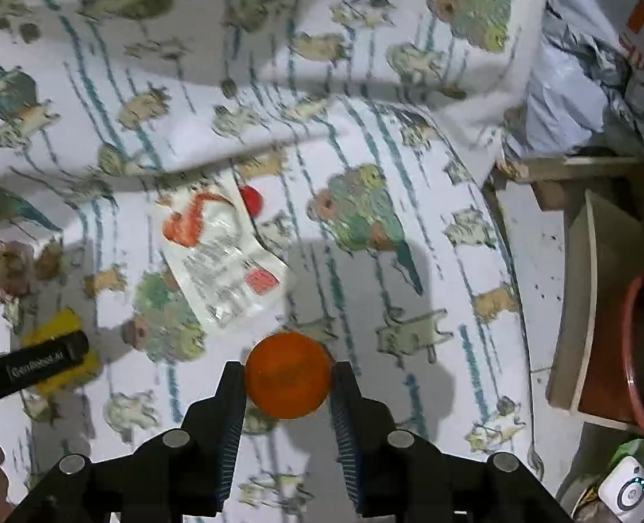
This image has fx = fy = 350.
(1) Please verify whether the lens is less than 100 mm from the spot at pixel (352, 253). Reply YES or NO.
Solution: NO
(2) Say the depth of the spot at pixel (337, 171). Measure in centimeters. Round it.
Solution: about 27 cm
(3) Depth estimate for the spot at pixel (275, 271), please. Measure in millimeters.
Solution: about 239 mm
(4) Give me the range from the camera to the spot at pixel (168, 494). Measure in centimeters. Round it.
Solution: about 5 cm
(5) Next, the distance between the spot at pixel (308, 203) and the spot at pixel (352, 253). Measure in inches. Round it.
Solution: about 2 in
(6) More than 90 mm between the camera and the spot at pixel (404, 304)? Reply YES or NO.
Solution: YES
